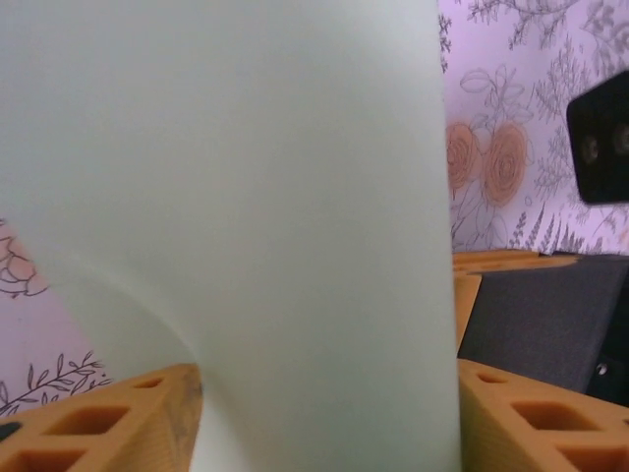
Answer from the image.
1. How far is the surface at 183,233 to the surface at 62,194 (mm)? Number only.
26
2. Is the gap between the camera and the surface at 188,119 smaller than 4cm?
No
